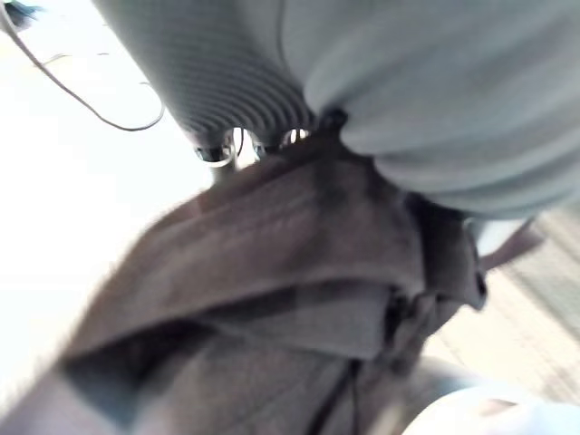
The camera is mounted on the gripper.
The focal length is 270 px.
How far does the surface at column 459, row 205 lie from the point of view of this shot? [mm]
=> 71 millimetres
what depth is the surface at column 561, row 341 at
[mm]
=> 528 millimetres
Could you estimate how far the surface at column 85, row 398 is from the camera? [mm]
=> 88 millimetres
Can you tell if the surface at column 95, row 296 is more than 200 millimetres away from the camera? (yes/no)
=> No
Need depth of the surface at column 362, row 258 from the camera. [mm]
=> 70 millimetres
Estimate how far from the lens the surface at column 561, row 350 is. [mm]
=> 519 millimetres
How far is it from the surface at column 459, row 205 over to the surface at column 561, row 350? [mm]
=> 687 millimetres
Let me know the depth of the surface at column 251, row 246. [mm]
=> 70 millimetres
